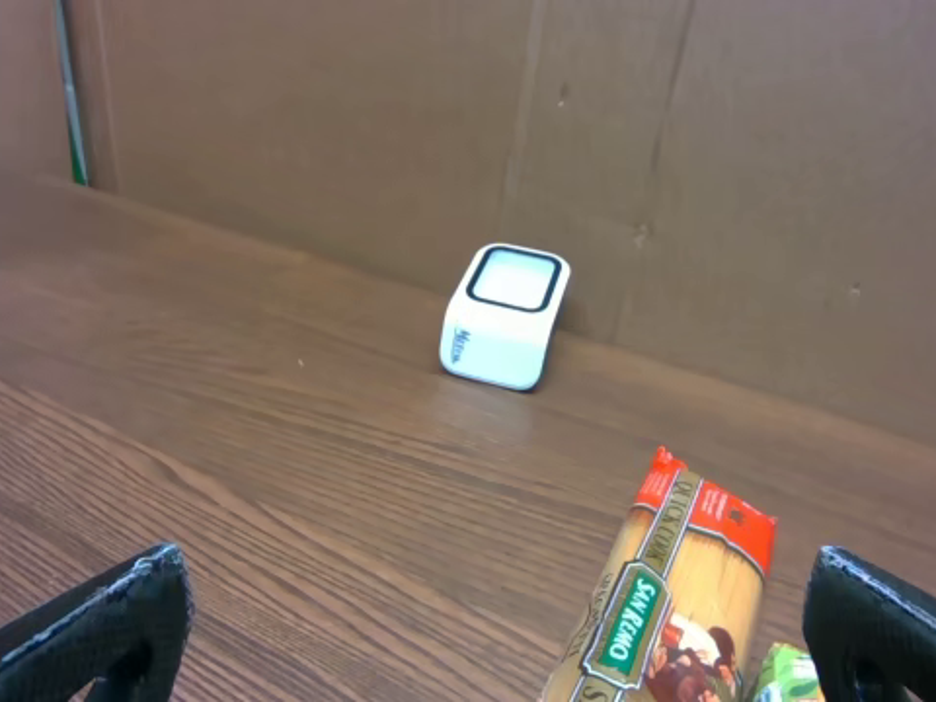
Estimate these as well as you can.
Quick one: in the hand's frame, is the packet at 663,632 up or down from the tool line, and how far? Down 15.7cm.
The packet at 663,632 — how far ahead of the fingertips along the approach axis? 12.8cm.
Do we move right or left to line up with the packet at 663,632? Right.
